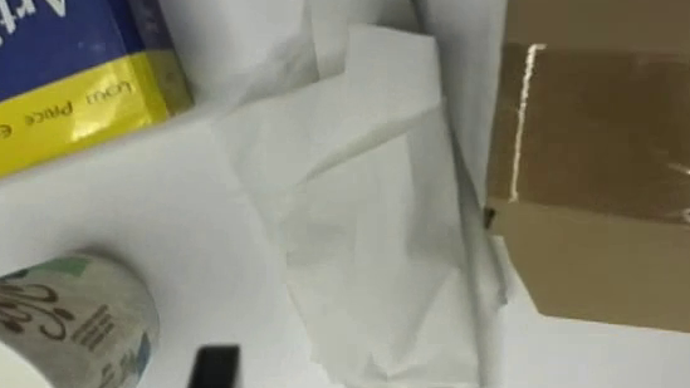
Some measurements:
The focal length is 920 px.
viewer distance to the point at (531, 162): 30.4 cm
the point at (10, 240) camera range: 38.3 cm
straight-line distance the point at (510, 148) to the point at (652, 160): 4.4 cm
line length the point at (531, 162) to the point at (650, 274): 5.3 cm
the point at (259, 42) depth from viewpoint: 35.2 cm
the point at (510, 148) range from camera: 30.6 cm
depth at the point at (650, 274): 30.3 cm
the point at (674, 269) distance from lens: 30.0 cm
